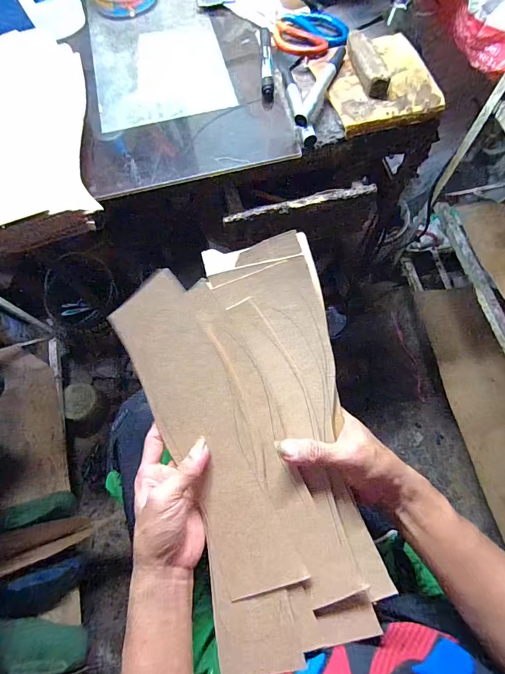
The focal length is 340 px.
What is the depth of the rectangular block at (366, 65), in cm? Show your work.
Opposite edges: (352, 31), (385, 100)
Physical size across the view ≈ 9.9 cm
Apparent size = √((385 − 352)² + (100 − 31)²) = 76 px
Depth = focal length × physical size ÷ apparent size = 340 × 9.9 ÷ 76 = 44.3 cm
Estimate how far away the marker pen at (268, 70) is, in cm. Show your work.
Opposite edges: (266, 28), (268, 103)
Physical size across the view ≈ 10.4 cm
Apparent size = √((268 − 266)² + (103 − 28)²) = 75 px
Depth = focal length × physical size ÷ apparent size = 340 × 10.4 ÷ 75 = 47.1 cm
